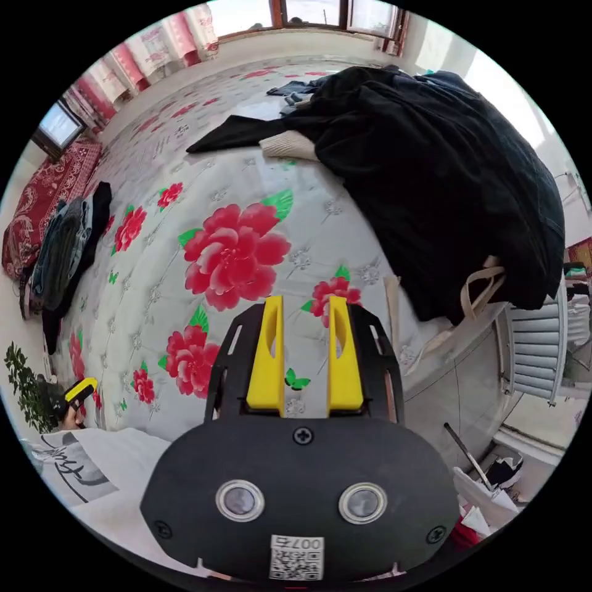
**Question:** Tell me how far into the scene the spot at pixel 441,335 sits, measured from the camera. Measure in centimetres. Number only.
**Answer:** 33.6

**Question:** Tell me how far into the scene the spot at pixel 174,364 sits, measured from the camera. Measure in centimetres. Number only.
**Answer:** 38.7

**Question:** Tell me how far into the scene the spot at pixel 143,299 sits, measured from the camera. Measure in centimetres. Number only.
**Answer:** 42.3

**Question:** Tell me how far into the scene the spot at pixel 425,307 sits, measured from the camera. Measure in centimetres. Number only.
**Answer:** 33.9

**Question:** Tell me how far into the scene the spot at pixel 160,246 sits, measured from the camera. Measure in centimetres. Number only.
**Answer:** 44.5

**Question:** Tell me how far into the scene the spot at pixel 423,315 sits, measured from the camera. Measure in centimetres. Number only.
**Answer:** 34.1

